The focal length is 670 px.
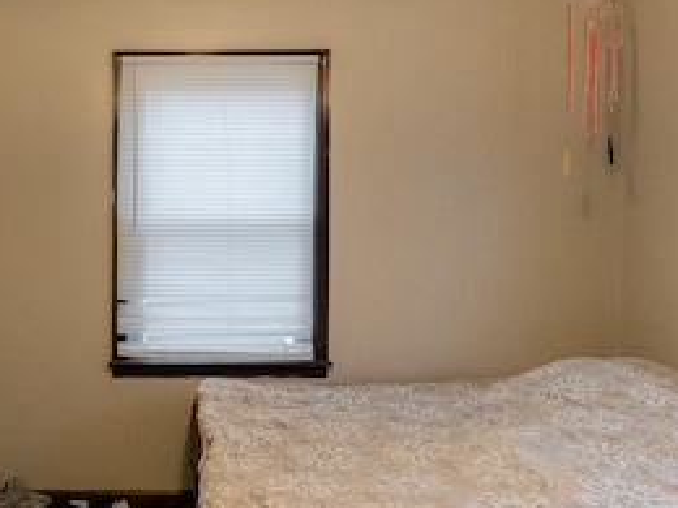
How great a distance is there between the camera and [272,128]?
3.11m

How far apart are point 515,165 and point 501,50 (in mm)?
522

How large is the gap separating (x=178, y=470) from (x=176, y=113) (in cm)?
164

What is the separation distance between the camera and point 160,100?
2.95 meters

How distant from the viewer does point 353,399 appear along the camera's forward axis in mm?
2807

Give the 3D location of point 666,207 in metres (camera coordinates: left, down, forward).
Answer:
(-1.27, -0.20, 3.31)

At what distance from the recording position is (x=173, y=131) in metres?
2.97

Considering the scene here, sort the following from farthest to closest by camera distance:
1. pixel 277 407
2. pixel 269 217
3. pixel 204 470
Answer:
pixel 269 217, pixel 277 407, pixel 204 470

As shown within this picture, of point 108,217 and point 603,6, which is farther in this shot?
point 603,6

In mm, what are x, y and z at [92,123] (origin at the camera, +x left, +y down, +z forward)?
(1111, -594, 2865)

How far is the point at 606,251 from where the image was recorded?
140 inches

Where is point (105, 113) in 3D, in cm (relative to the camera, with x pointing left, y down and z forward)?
(105, -64, 288)

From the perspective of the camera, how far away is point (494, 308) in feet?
11.2

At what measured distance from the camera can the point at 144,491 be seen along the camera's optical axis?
2.96 m

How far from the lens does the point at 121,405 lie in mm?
2934

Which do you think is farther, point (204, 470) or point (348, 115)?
point (348, 115)

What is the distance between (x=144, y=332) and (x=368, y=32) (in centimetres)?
171

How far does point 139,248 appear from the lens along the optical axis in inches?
117

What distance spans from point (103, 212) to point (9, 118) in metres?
0.61

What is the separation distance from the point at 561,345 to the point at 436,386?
761mm

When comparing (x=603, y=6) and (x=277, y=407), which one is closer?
(x=277, y=407)

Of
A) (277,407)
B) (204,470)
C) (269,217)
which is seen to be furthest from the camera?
(269,217)

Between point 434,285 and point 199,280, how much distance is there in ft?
3.53
